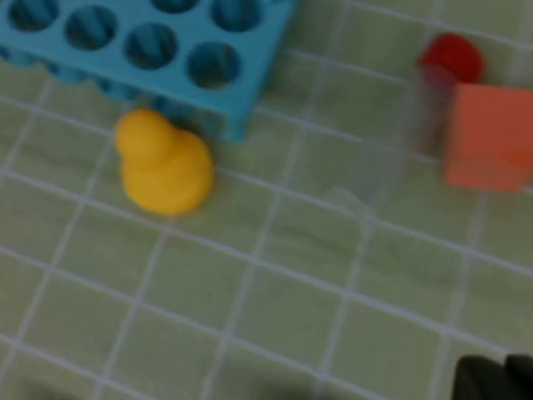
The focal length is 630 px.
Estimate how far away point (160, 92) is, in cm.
31.5
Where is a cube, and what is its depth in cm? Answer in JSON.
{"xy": [491, 136], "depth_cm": 30.7}
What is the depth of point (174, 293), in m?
0.329
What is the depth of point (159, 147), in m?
0.317
